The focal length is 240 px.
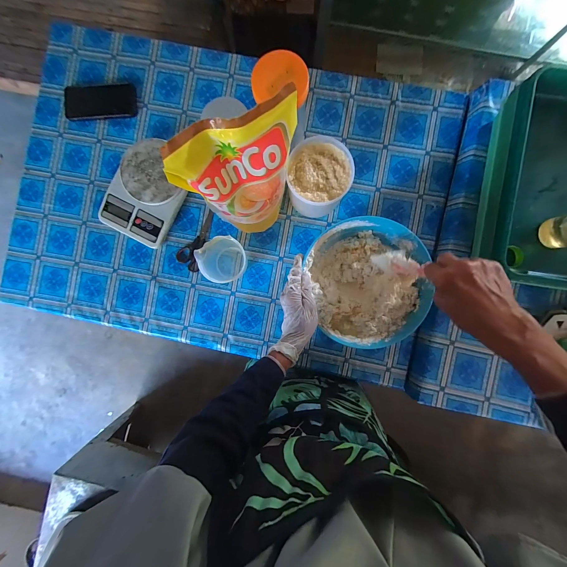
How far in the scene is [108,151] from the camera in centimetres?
57.0

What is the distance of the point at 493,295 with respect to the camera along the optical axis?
27.9 cm

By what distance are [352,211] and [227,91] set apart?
0.399m

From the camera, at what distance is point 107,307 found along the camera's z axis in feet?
1.900

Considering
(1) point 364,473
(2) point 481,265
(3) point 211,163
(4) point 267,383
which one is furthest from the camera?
(4) point 267,383

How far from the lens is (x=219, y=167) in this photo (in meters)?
0.351

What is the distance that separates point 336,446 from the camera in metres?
0.250

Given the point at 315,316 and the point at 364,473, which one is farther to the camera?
the point at 315,316

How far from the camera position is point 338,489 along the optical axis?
0.651ft

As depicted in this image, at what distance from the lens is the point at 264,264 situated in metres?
0.570

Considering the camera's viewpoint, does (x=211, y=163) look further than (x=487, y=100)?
No

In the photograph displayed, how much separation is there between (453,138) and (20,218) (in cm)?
100.1

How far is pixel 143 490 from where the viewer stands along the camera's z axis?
0.220 meters

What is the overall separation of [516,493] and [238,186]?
1818mm

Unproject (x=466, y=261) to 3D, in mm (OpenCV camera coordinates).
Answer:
(220, -26, 295)

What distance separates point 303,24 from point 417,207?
770mm

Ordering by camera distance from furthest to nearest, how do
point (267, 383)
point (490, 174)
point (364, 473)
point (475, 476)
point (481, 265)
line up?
point (475, 476) → point (490, 174) → point (267, 383) → point (481, 265) → point (364, 473)

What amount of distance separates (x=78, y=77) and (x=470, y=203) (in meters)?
0.926

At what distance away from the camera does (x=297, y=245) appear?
1.861 ft

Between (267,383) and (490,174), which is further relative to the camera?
(490,174)

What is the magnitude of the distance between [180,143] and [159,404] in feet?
4.527

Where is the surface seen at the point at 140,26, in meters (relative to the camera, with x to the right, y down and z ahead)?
(-0.490, -0.877, 0.834)

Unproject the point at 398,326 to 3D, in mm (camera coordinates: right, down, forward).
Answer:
(228, 86, 486)
